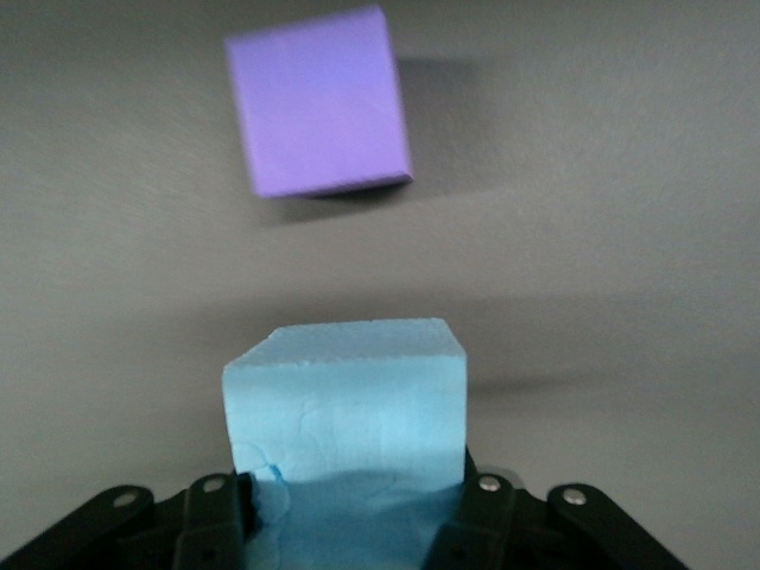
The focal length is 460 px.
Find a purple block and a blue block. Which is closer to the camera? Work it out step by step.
Purple block: pixel (318, 101), depth ≈ 17.3 cm
Blue block: pixel (344, 416), depth ≈ 11.1 cm
Depths: 11.1 < 17.3
Closer: blue block
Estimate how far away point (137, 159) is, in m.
0.247
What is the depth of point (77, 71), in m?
0.241
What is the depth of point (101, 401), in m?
0.277
